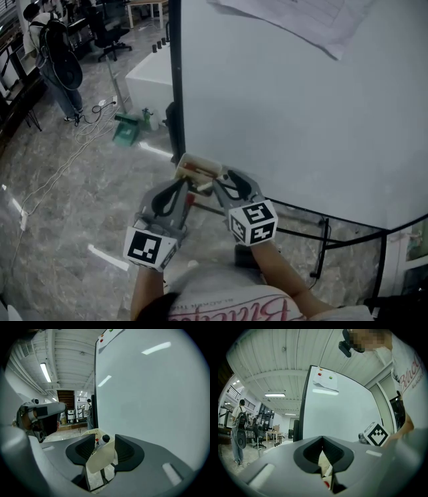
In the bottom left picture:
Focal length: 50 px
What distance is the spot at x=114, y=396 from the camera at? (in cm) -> I'd estimate 13.8 cm.
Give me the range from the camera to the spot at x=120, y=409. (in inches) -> The depth is 5.0 in.
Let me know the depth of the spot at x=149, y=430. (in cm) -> Looks like 7.1 cm.
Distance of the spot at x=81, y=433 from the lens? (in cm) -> Approximately 216.3 cm.
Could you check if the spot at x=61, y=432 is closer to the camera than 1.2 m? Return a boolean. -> false
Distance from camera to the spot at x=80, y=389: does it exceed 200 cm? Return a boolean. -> true
